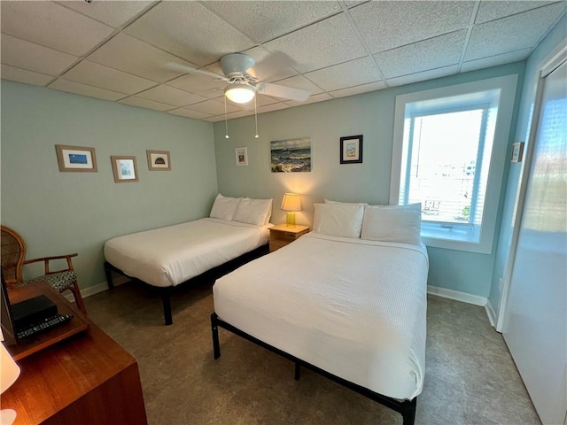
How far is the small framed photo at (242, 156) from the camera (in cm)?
409.0
